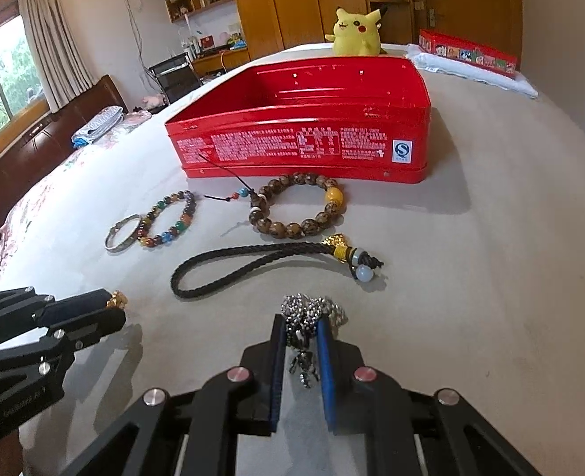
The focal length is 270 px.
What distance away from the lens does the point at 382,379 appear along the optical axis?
0.224 feet

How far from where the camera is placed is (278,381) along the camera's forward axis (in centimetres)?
7.6

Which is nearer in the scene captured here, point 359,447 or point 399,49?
point 359,447

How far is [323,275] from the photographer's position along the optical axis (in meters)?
0.160

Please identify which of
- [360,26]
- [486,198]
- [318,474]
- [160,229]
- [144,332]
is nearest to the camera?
[318,474]

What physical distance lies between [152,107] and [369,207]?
2854mm

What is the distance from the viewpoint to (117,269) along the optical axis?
20.0 centimetres

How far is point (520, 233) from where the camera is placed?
0.150 meters

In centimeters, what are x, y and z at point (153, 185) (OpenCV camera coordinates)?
(-16.4, -6.4, 28.6)

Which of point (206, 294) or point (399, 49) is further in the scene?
point (399, 49)

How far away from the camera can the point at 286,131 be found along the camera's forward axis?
0.681ft

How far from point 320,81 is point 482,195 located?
294mm

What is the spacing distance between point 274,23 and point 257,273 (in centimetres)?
241.0

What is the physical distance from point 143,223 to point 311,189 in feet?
0.520

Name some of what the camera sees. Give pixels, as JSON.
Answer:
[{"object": "silver chain", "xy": [311, 310]}]

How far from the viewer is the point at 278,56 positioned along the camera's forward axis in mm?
825

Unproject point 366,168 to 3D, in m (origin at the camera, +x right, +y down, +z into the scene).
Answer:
(0.060, -0.057, 0.210)

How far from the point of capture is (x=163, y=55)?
2372 millimetres
